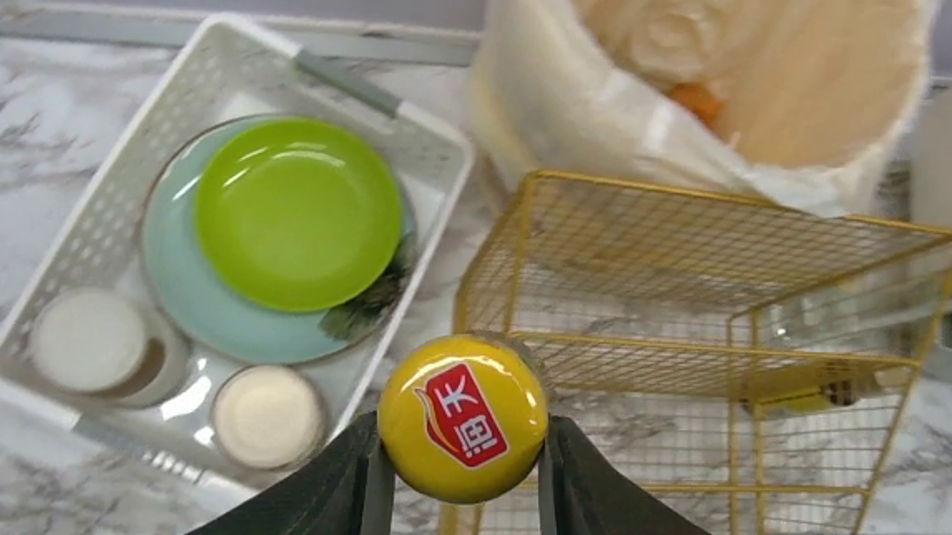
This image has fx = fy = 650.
Would nudging the camera leftward bring the light blue plate at pixel (256, 334) closer to the middle of the view? Format: JSON Answer: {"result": "yes"}
If one arm comes in from the left edge of the photo and another from the right, which arm is farther from the green plate at pixel (298, 198), right or left? Format: JSON Answer: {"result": "right"}
In a left-to-right scan of the image, is the light blue plate at pixel (256, 334) met after or before the midpoint? Format: JSON Answer: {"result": "before"}
